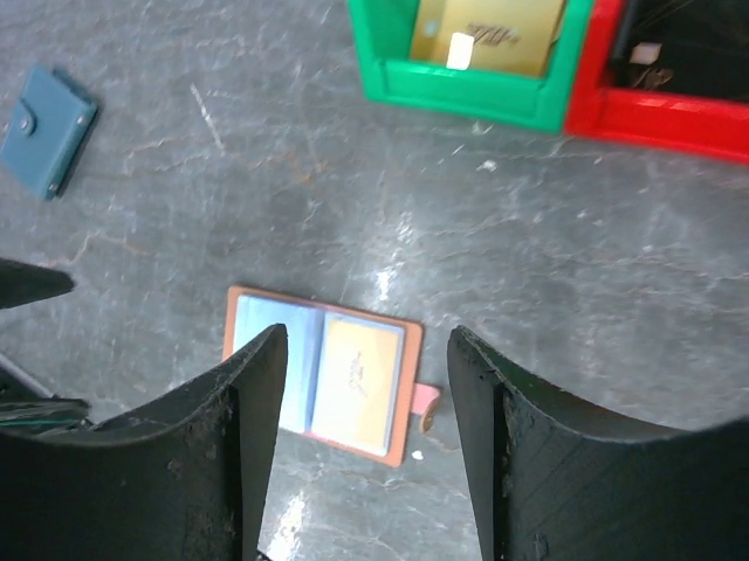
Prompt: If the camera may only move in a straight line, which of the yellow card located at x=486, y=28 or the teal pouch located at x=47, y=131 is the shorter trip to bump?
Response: the yellow card

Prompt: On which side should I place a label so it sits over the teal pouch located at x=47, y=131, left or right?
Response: left

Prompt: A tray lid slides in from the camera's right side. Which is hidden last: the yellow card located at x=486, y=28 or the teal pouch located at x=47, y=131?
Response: the teal pouch

